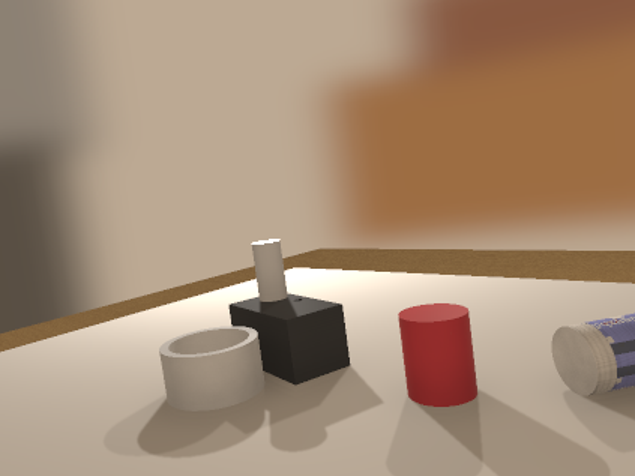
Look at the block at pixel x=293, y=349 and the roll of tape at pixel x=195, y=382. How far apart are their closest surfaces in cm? 1.0 cm
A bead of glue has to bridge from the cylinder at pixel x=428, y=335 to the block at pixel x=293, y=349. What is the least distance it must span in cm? 8.3 cm
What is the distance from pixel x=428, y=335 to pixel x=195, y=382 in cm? 19.9 cm
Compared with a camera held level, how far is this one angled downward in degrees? 7°
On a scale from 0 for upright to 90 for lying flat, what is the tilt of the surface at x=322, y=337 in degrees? 0°
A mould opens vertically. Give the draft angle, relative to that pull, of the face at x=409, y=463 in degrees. 90°
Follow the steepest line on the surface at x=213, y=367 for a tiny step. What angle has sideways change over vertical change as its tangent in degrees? 0°
